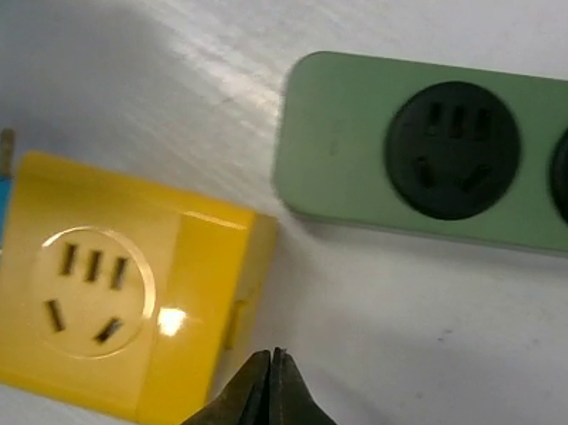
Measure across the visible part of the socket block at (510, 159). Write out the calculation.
Real size ≈ 4.5 cm
Edges: (499, 244), (522, 75)
Size in the image = √((522 - 499)² + (244 - 75)²) = 171 px
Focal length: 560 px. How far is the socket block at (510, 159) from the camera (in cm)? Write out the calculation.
Distance = focal length · real size / size in the image = 560 · 4.5 / 171 = 14.7 cm
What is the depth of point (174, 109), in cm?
18.5
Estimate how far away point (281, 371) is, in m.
0.128
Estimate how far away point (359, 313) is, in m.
0.187
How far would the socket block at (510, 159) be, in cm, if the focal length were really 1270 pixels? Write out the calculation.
Distance = focal length · real size / size in the image = 1270 · 4.5 / 171 = 33.4 cm
